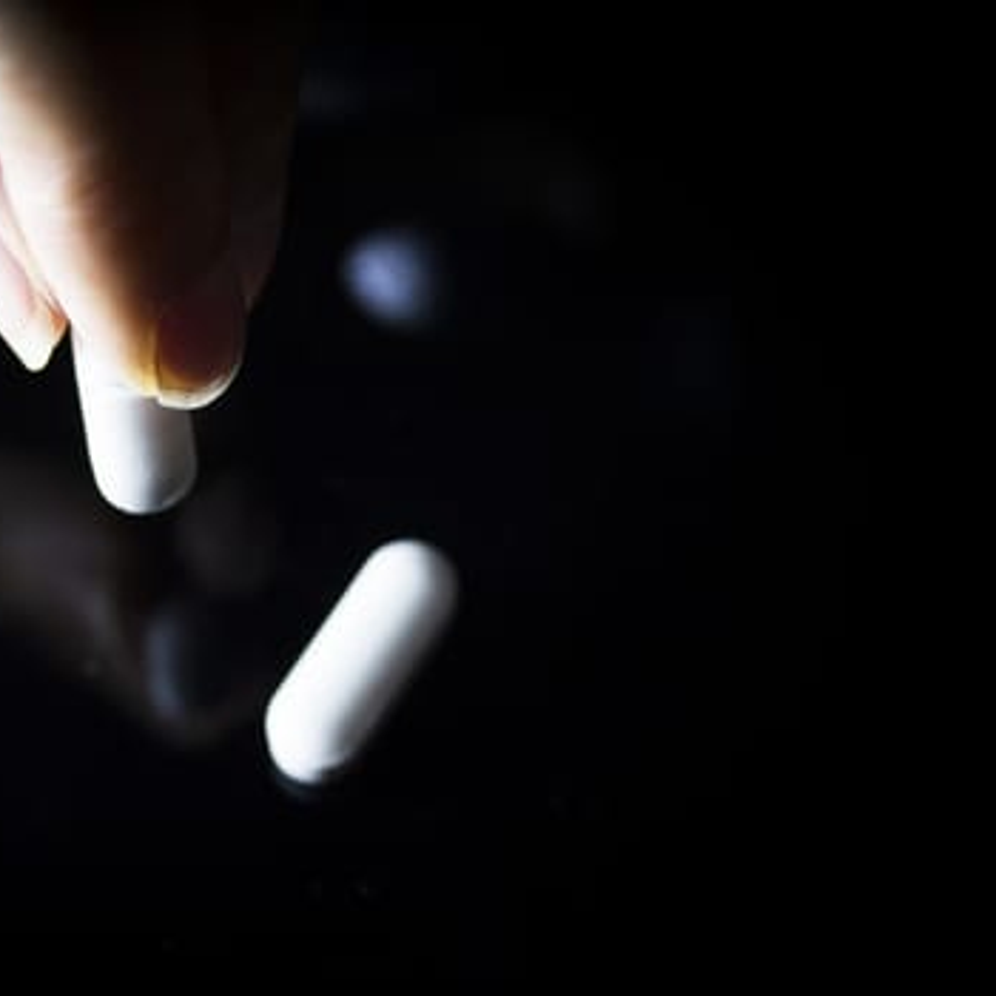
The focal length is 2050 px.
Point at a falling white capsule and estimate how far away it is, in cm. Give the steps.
Pixel: (359, 661)
Opposite edges: (285, 775), (433, 547)
Size in pixels = √((433 - 285)² + (775 - 547)²) = 272 px
Real size ≈ 1.9 cm
Depth = focal length · real size / size in pixels = 2050 · 1.9 / 272 = 14.3 cm
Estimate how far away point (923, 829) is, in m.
0.142
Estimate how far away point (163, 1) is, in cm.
10.1
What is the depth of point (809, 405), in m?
0.164
